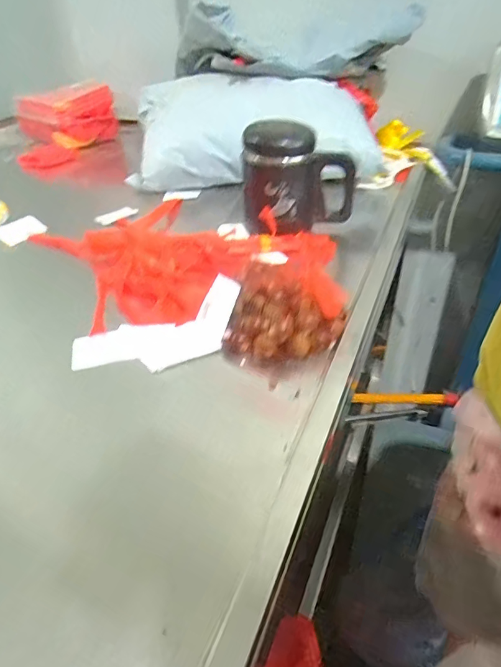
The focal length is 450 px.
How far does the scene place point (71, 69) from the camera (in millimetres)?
1089

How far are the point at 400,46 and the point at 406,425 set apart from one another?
32.45 inches

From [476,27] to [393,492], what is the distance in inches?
35.75

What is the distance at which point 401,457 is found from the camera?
1050 millimetres

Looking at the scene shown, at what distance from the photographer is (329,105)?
0.734m

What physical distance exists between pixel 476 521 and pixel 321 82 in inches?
26.77

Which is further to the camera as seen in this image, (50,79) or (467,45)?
(50,79)

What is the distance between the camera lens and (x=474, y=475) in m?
0.386

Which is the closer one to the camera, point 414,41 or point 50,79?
point 414,41

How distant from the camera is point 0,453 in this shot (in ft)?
3.814

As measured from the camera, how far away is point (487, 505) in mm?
376

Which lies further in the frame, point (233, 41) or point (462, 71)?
point (462, 71)

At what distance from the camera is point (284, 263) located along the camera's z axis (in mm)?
574

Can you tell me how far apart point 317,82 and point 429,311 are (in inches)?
23.19

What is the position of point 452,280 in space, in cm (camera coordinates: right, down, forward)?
(45.4, -11.9, 100.5)

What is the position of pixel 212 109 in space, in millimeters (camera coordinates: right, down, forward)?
(-62, -368, 735)

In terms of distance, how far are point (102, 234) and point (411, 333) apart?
81.0 centimetres

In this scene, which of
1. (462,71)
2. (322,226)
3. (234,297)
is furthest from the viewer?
(462,71)

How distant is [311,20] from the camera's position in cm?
85.7

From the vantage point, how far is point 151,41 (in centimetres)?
98.7

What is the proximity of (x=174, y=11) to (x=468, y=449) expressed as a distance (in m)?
0.999

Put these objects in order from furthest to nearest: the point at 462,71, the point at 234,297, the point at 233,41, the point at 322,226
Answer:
the point at 462,71, the point at 233,41, the point at 322,226, the point at 234,297

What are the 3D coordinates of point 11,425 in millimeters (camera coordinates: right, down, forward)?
(-617, 238, 1157)
